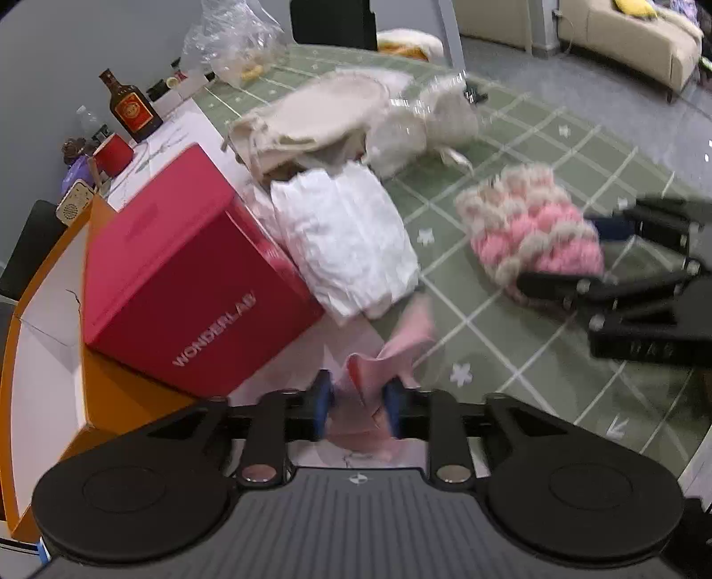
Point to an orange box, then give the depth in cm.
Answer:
[111,392], 13.4 cm

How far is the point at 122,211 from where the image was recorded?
0.192 m

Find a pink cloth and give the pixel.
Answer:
[382, 356]

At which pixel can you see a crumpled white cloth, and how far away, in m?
(347,240), 0.201 m

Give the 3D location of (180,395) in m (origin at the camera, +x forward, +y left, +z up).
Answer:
(0.195, 0.119, -0.067)

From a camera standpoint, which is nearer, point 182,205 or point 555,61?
point 182,205

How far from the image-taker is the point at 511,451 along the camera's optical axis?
6.4 cm

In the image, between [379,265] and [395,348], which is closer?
[395,348]

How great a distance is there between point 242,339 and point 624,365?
23.9 cm

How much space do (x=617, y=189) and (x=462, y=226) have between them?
14.9 centimetres

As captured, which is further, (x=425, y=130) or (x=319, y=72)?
(x=319, y=72)

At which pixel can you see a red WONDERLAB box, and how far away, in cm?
(187, 276), 14.8 cm

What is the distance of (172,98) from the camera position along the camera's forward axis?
73.1 cm

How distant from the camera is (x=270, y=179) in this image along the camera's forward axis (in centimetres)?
27.1

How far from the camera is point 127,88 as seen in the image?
0.581 meters

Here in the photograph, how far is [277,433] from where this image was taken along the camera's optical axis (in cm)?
7.5

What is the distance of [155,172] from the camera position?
51.1cm

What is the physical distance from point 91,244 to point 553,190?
327 mm

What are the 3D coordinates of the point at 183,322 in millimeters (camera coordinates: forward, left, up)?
(163, 94, -14)

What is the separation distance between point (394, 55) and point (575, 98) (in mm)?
1608

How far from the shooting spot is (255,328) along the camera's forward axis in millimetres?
201
